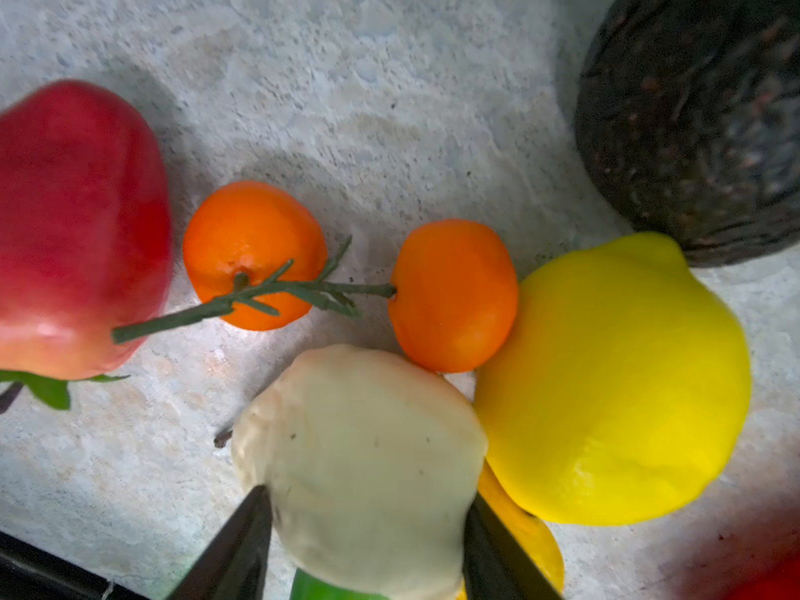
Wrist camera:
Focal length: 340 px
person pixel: not in this picture
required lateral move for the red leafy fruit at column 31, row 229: left
